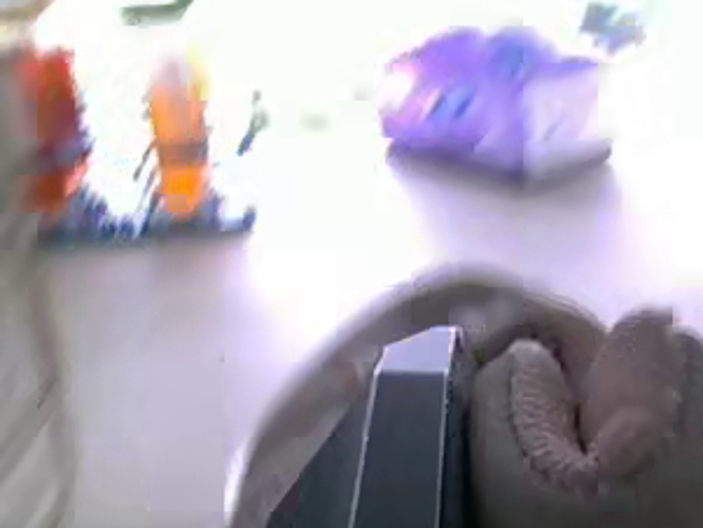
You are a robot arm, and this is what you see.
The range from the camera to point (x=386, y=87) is 54.0 centimeters.
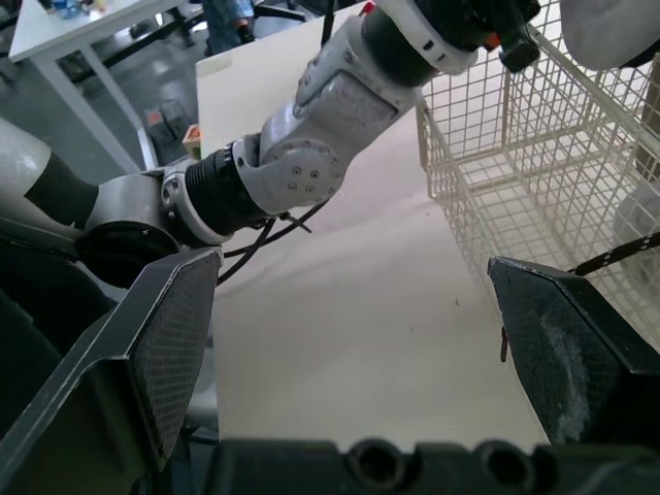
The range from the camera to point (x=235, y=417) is 28.7 centimeters.
